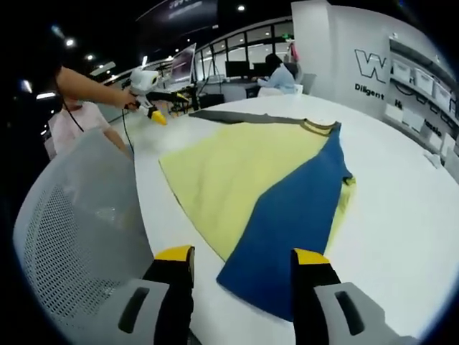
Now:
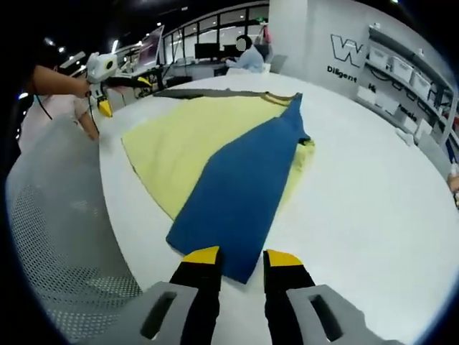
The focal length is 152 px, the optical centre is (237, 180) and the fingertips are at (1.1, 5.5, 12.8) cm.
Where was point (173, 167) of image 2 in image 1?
[221, 201]
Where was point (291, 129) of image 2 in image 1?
[333, 165]
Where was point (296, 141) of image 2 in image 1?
[340, 180]
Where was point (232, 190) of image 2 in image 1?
[283, 233]
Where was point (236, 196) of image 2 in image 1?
[287, 239]
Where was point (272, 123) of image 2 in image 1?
[314, 156]
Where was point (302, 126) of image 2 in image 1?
[343, 161]
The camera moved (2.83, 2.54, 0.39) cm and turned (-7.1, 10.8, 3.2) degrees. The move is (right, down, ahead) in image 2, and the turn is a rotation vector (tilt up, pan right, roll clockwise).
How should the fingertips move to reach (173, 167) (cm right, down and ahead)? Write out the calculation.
Match in image 1: (221, 201)
Lens distortion: too large to triangulate
Depth by eye ≈ 19.6 cm
Right of the camera ≈ -8.8 cm
Down from the camera ≈ -1.8 cm
From the fingertips = (right, down, depth) - fingertips = (-8.8, -1.8, 19.6) - (1.1, 5.5, 12.8) = (-9.9, -7.3, 6.8) cm
Between the fingers? no
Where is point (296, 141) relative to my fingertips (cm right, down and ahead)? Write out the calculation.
Match in image 1: (340, 180)
Lens distortion: too large to triangulate
Depth by eye ≈ 22.0 cm
Right of the camera ≈ 9.2 cm
Down from the camera ≈ -6.1 cm
From the fingertips = (right, down, depth) - fingertips = (9.2, -6.1, 22.0) - (1.1, 5.5, 12.8) = (8.1, -11.6, 9.2) cm
Between the fingers? no
